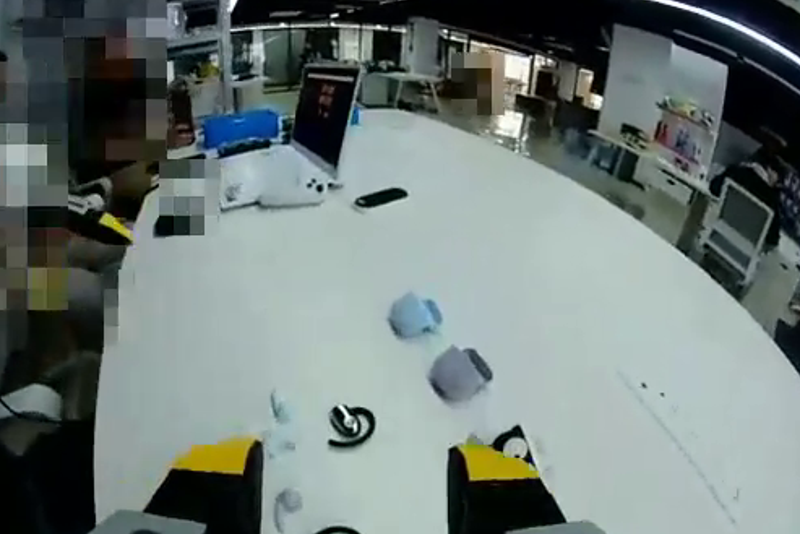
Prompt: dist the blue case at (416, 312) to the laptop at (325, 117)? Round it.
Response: The actual distance between the blue case and the laptop is close to 54cm.

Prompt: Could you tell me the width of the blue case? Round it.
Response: A gripper closing on the blue case needs an opening of about 6cm.

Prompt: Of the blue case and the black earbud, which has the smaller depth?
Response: Checking the blue case against the black earbud, the one with less depth is the black earbud.

